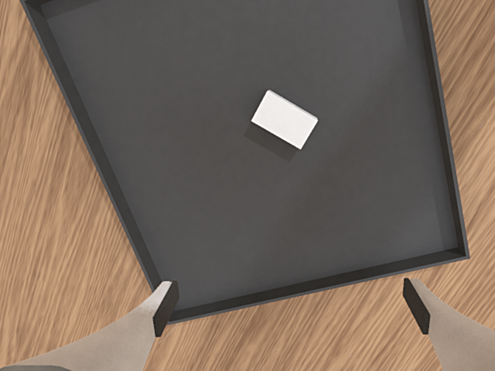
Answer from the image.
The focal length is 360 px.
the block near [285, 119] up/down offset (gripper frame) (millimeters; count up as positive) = +38
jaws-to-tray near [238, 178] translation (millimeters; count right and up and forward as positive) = [-30, +1, +113]
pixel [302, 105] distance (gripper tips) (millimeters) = 120
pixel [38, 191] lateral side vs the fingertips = left
